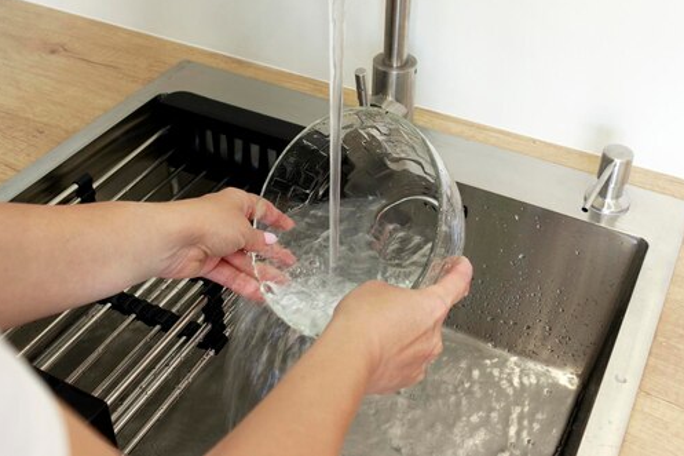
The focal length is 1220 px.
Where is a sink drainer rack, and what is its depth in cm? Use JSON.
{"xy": [154, 310], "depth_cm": 107.8}
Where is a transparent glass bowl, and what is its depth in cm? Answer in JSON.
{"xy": [372, 215], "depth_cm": 106.6}
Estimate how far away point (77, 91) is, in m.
1.354
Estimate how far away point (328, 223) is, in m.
1.066
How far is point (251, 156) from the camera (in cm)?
125.4
